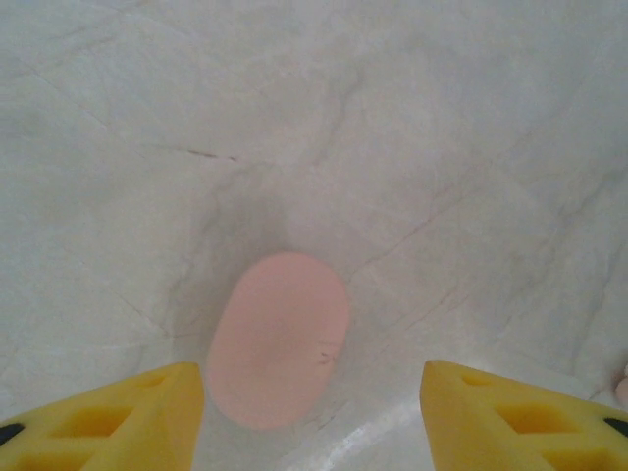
Along its longest axis, the pink case measures 6 cm.
The width across the pink case works out to 4 cm.
